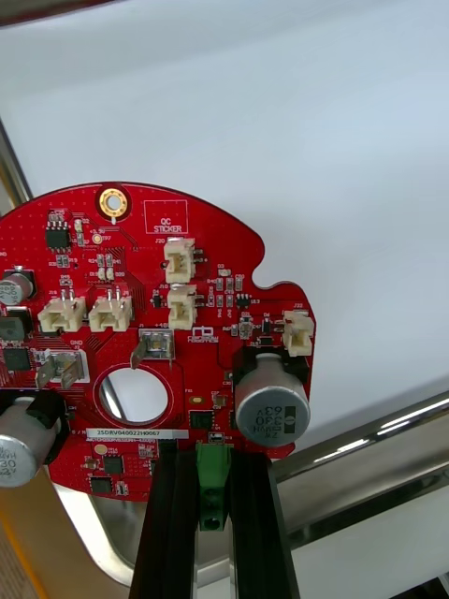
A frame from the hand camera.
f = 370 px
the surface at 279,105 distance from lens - 15.1 cm
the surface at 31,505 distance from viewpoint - 16.5 cm
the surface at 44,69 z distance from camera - 13.4 cm
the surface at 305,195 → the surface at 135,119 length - 7.7 cm
